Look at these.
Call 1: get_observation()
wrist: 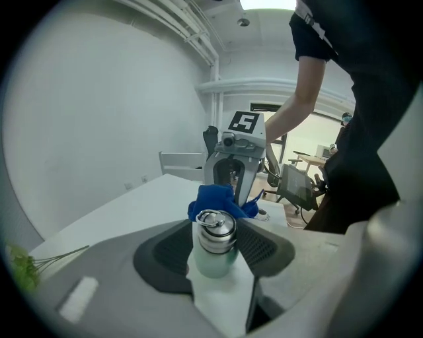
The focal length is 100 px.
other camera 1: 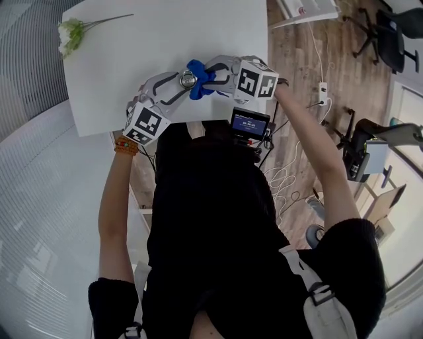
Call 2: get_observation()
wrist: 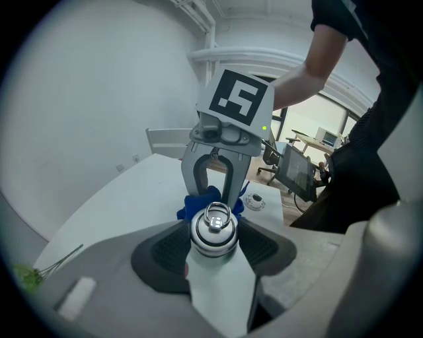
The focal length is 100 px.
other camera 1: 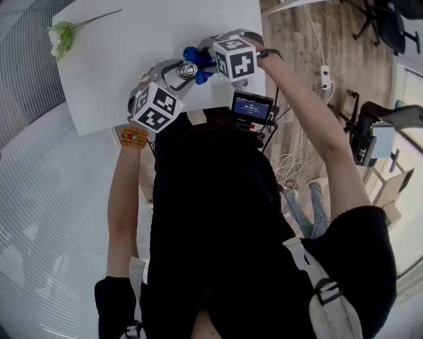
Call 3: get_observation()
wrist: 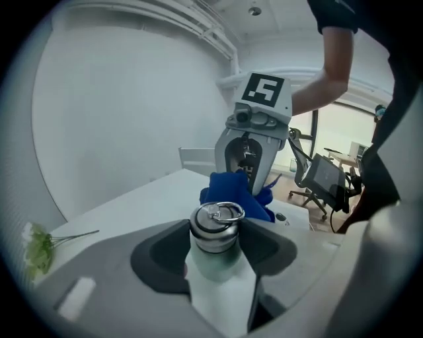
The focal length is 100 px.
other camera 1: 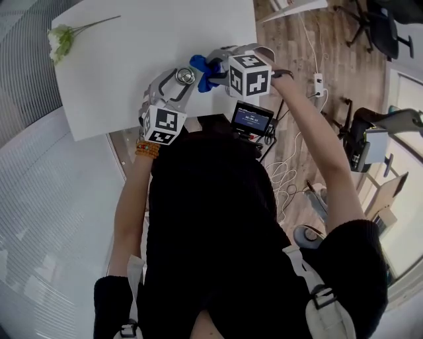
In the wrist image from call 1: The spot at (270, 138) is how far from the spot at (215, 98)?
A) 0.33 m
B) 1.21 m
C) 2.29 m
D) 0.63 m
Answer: C)
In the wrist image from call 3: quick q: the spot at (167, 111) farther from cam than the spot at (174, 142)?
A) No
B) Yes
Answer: A)
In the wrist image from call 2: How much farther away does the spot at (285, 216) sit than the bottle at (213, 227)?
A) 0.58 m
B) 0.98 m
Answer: B)
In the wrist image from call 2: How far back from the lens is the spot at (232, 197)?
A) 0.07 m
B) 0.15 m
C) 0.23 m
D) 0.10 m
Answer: B)
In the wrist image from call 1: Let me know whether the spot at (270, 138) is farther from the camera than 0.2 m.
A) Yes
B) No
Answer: A)
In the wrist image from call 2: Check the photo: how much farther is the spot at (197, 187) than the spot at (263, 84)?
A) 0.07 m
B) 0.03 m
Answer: A)
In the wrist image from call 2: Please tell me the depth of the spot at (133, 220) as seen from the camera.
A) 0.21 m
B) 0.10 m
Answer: A)
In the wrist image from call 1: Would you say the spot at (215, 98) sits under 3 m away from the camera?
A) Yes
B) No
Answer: A)
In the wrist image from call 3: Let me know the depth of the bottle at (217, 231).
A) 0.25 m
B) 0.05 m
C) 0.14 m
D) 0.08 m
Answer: D)
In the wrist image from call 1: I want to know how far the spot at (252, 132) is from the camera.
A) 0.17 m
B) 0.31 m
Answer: A)
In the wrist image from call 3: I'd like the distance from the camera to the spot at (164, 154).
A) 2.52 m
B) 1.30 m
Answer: B)
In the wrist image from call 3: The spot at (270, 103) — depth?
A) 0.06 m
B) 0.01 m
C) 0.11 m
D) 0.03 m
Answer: C)
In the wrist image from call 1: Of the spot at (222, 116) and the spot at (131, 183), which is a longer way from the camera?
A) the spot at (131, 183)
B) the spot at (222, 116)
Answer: B)
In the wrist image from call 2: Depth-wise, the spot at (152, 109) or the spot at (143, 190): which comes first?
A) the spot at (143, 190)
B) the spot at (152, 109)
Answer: A)
